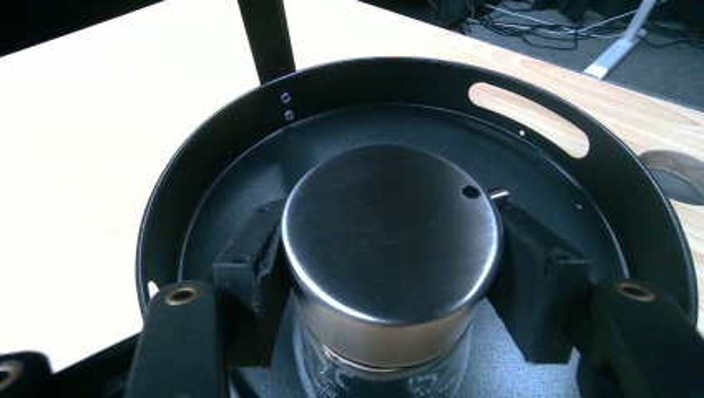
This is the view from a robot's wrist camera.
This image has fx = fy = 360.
1. depth from camera for the spot at pixel (210, 242)
205 mm
2. Measured from the camera, is the spot at pixel (120, 83) farther than the spot at pixel (308, 85)?
yes
3. Range to the spot at pixel (249, 319)?
69 mm
4. Give an estimate of the distance between the spot at pixel (210, 242) and the spot at pixel (308, 85).
127 mm
5. The spot at pixel (545, 279) — depth?
68 mm
6. I need the actual distance from the spot at pixel (249, 319) to the spot at pixel (367, 204), not the on-screen one.
33 mm
